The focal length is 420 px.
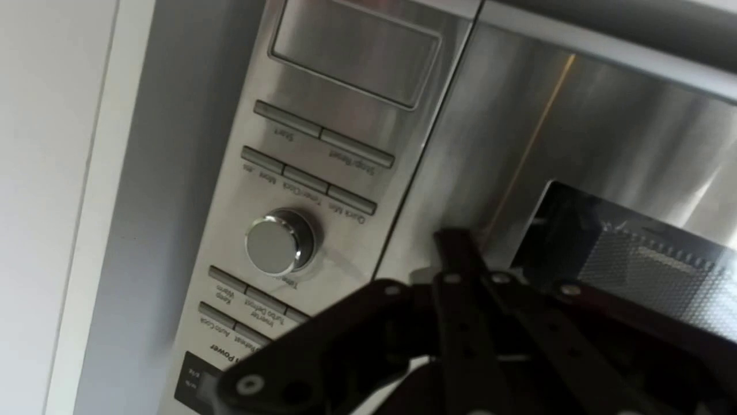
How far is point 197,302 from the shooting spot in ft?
0.706

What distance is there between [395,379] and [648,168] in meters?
0.117

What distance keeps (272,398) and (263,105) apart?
0.135 metres

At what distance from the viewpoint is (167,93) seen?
0.196m

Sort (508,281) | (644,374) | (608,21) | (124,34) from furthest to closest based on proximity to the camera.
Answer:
(124,34) → (608,21) → (508,281) → (644,374)

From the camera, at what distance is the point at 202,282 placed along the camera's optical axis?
212 millimetres

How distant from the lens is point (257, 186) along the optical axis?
194 mm

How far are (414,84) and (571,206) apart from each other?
0.251 ft

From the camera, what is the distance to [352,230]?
18.5cm

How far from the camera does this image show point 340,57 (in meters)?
0.173

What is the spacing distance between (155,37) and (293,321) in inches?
5.52

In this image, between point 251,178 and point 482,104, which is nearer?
point 482,104

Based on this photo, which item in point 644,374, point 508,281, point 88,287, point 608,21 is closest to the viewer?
point 644,374

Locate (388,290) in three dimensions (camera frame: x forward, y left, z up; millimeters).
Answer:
(117, -5, -22)

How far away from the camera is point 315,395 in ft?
0.287

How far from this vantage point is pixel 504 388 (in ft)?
0.248

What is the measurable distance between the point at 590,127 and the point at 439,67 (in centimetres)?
6.0

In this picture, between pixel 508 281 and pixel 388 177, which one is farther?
pixel 388 177

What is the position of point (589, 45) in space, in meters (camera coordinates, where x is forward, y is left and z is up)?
(0.148, -0.076, 0.057)

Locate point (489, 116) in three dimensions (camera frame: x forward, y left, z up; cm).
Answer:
(16.2, -4.5, 3.6)

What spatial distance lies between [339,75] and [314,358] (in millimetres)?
121

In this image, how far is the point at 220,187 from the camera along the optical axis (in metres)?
0.200
